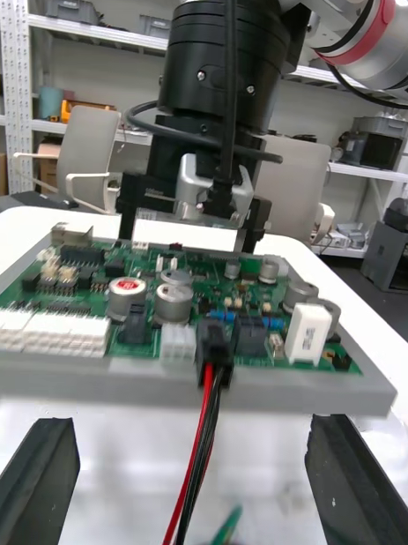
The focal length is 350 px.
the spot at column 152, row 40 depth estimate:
208.1 cm
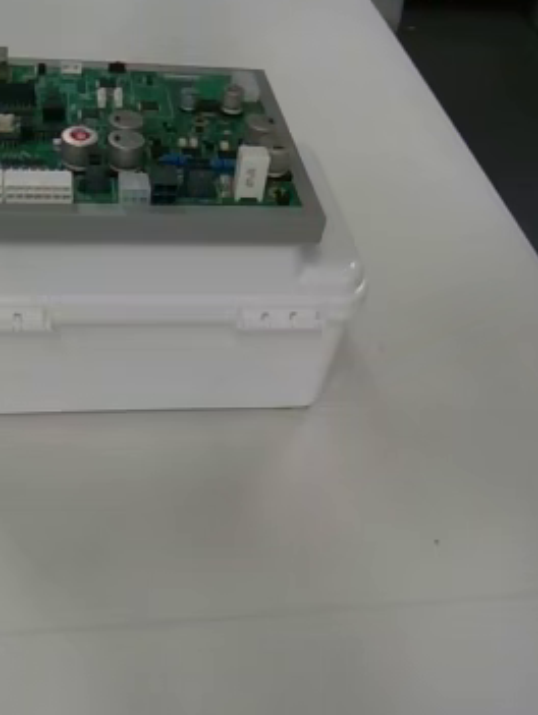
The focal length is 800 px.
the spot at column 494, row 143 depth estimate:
232.6 cm
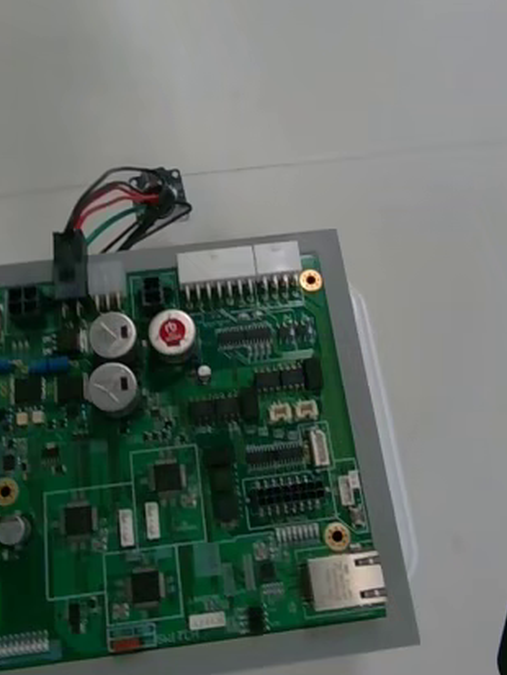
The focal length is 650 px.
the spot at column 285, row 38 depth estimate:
48.5 cm
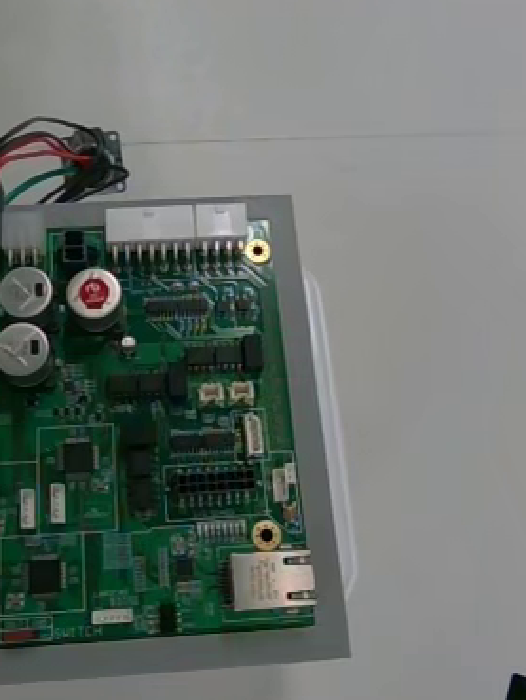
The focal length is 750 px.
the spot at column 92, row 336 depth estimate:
25.5 cm
